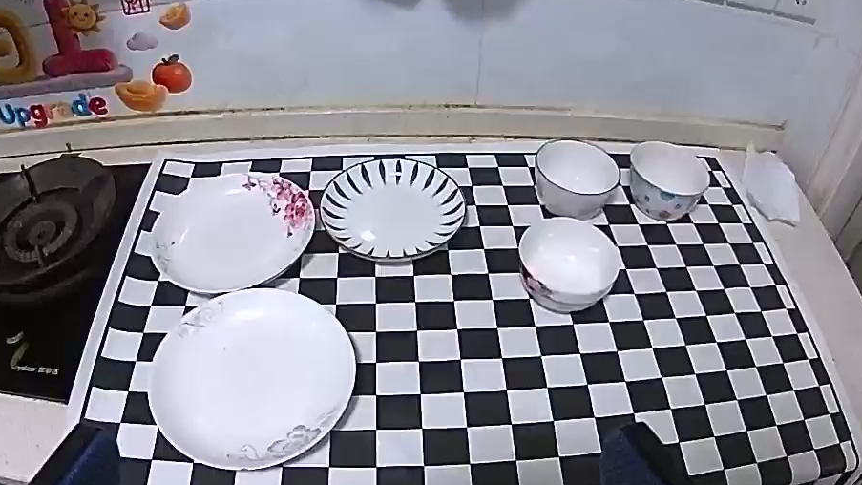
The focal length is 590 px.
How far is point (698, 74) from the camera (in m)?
0.721
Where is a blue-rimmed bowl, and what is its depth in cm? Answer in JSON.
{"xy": [578, 179], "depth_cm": 68.1}
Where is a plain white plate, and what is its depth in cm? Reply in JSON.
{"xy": [253, 377], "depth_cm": 56.6}
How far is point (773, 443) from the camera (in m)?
0.471
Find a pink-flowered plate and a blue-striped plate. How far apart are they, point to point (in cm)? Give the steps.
Pink-flowered plate: at (229, 231), depth ≈ 71.0 cm
Blue-striped plate: at (391, 210), depth ≈ 72.1 cm
Gap in the image plane ≈ 20.2 cm
Depth gap = 72.1 − 71.0 = 1.1 cm
Total distance = √(gap in the image plane² + depth gap²) = √(20.2² + 1.1²) = 20.2 cm
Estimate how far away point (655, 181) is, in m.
0.683
